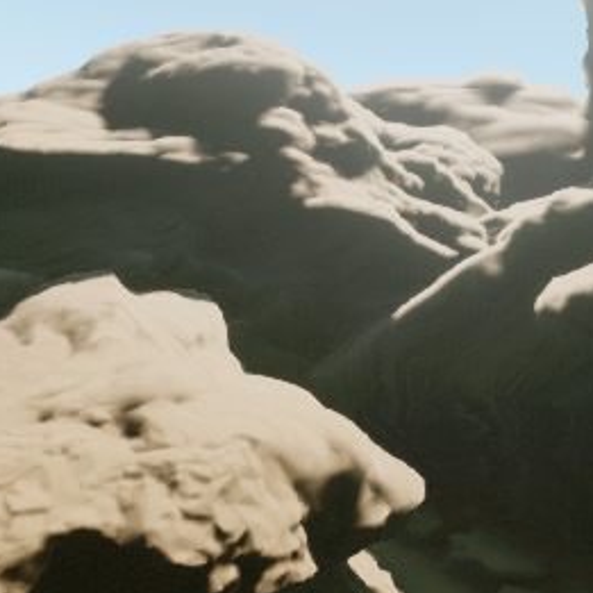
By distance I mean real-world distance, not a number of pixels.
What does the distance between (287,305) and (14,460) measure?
3130 cm

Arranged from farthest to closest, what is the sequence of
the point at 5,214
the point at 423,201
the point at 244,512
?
the point at 423,201
the point at 5,214
the point at 244,512

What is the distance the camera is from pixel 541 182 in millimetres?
68026

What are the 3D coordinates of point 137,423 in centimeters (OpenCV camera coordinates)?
(-456, 346, 2130)

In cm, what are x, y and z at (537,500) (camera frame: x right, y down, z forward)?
(1061, 876, 3418)

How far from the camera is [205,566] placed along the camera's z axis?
18.4 metres

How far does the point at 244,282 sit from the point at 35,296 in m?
18.8

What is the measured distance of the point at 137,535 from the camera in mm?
17901

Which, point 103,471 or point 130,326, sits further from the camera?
point 130,326

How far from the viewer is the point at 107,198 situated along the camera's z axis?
3660 cm

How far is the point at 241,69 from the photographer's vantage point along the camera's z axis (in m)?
42.2

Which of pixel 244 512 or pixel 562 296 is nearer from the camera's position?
pixel 244 512

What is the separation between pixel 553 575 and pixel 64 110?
31713 mm

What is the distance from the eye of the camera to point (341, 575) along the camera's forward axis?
26.1m

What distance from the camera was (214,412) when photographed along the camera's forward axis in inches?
873

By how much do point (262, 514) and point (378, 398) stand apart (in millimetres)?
21176

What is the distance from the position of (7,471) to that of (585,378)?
76.3 feet

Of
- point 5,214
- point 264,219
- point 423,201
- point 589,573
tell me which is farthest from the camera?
point 423,201

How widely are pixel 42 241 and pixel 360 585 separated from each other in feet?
79.7

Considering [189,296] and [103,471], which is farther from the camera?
[189,296]

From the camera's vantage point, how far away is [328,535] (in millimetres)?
23310

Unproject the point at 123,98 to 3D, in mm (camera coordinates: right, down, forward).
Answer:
(-10115, -11636, 40871)

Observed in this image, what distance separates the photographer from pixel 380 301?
163 ft
